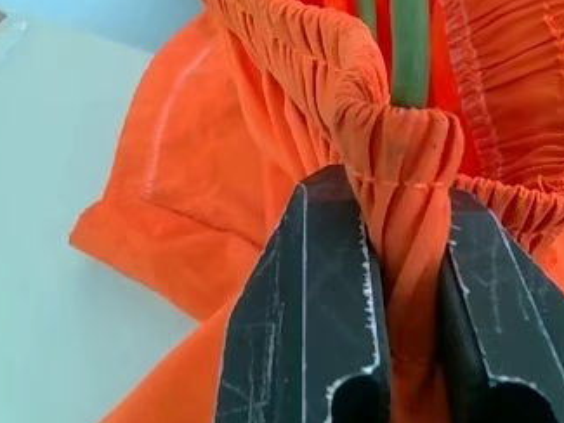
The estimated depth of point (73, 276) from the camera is 34.7 cm.
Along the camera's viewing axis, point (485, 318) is 6.3 cm out.
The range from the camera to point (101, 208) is 30.4 cm.
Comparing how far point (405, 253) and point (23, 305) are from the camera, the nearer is point (405, 253).
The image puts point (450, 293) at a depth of 6.6 cm.
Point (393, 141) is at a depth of 7.0 cm.
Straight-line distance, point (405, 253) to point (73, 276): 30.1 cm.
